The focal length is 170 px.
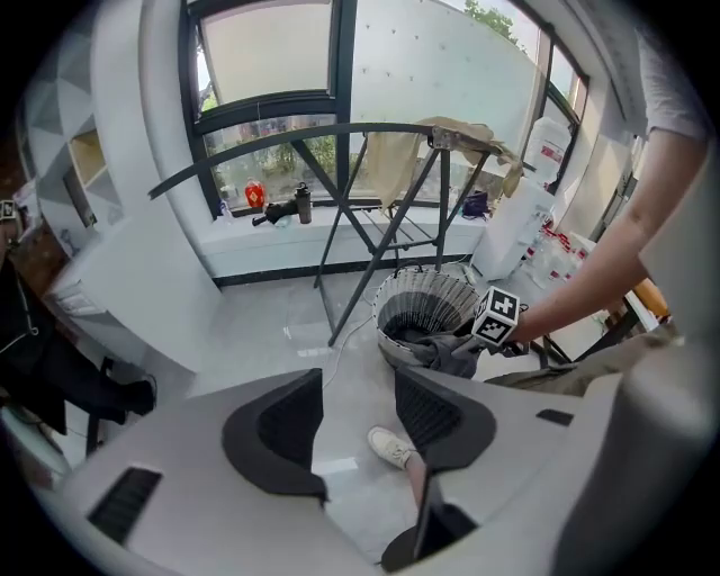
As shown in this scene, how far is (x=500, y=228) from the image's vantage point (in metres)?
1.06

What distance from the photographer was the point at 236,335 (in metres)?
0.83

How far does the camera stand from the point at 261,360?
0.76 metres

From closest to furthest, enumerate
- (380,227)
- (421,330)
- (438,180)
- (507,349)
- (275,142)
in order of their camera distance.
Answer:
(275,142)
(507,349)
(421,330)
(380,227)
(438,180)

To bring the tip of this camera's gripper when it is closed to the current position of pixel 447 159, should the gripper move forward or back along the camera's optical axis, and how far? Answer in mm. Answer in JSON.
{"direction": "forward", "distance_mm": 238}

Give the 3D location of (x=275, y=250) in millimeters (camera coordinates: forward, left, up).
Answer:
(974, 534, 226)

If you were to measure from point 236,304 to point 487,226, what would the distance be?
197.6 cm

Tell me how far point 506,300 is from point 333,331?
0.78 meters

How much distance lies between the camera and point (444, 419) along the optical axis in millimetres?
56

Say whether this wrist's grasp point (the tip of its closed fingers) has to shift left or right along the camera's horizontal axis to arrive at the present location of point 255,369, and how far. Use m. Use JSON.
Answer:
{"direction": "left", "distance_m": 0.536}

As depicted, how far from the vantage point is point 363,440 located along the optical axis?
56.0 centimetres

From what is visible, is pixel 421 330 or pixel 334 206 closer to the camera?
pixel 421 330

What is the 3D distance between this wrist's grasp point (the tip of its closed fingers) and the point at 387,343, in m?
0.43

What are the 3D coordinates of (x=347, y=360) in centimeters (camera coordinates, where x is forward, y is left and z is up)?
(80.6, 7.1, -37.0)

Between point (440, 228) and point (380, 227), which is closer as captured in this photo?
point (440, 228)

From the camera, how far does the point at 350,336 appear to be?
89.2cm

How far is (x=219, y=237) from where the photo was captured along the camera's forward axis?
82.6cm

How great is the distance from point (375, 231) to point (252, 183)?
0.89 metres

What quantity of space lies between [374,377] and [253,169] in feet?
4.84

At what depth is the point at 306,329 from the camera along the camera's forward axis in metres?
0.91

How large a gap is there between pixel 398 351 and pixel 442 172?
0.53 metres

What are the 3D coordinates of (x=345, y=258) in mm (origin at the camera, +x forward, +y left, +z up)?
(1146, 105, 196)

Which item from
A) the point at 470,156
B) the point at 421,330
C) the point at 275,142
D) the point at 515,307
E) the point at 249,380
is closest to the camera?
the point at 275,142

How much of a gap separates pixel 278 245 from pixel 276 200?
1.395 feet

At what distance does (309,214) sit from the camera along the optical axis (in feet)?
3.07

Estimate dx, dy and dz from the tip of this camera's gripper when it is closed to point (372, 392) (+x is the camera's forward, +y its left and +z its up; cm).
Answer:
(59.8, -4.6, -43.3)

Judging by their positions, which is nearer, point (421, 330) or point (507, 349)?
point (507, 349)
